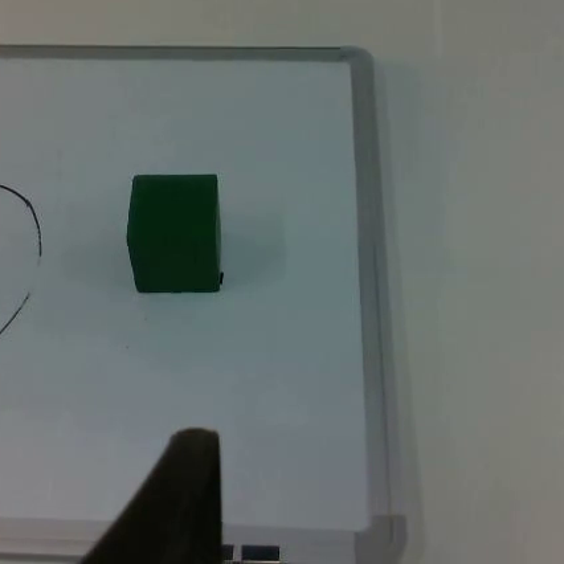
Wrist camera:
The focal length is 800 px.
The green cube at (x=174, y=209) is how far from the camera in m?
About 0.439 meters
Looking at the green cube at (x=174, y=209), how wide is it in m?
About 0.049 meters
